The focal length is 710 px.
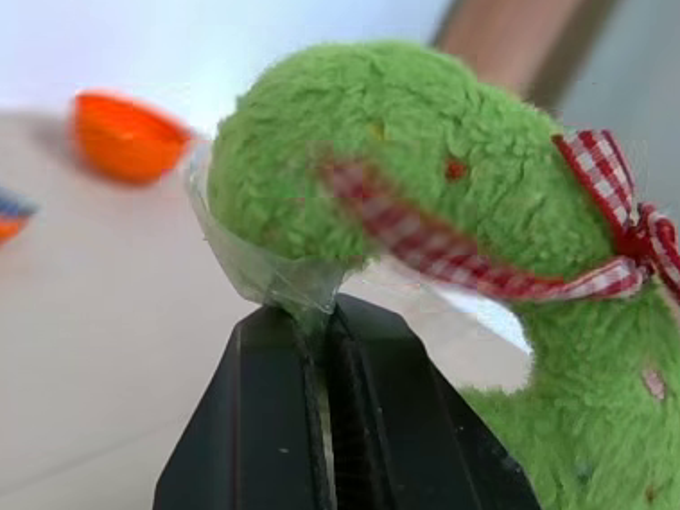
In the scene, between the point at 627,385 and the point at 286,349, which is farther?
the point at 627,385

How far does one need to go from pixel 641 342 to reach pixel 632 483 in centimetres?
1.9

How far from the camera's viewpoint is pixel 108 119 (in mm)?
664

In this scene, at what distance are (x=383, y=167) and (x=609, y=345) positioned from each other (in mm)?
43

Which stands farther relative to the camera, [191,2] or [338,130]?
[191,2]

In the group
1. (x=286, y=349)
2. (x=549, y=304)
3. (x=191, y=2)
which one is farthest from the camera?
(x=191, y=2)

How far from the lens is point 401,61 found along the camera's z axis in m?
0.089

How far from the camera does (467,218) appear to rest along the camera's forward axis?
0.089 m

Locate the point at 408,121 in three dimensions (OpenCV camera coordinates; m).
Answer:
(0.008, -0.016, 0.085)

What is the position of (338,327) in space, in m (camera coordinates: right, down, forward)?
(0.000, 0.009, 0.087)

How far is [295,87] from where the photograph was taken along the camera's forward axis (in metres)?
0.085

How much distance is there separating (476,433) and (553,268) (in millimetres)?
32

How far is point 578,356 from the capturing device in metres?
0.103

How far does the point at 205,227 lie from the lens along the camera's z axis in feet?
0.302

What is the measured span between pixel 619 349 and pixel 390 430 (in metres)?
0.048

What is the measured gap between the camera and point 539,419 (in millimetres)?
104

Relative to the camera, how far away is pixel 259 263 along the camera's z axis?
0.088 metres

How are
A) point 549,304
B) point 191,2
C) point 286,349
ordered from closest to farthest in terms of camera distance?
point 286,349 → point 549,304 → point 191,2

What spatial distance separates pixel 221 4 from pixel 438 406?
2.743 feet

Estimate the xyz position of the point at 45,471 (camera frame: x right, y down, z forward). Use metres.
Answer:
(-0.127, 0.094, 0.289)

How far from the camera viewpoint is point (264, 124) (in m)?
0.085

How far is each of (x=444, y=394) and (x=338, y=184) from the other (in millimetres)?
27
